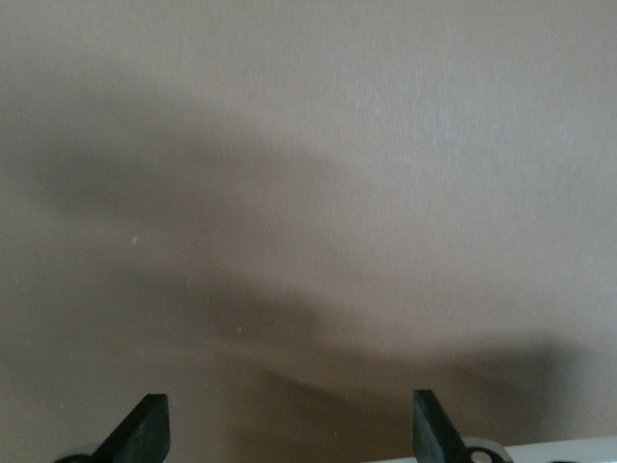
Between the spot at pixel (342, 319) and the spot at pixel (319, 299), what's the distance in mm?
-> 15 mm
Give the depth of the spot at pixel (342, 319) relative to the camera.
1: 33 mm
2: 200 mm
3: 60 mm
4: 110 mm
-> 2
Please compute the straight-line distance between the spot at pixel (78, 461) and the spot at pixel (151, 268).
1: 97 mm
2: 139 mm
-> 1
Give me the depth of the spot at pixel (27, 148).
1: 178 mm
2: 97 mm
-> 1
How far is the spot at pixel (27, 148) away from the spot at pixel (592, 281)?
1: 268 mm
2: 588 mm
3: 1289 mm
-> 1
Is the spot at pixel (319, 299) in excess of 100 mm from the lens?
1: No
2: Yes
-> 2
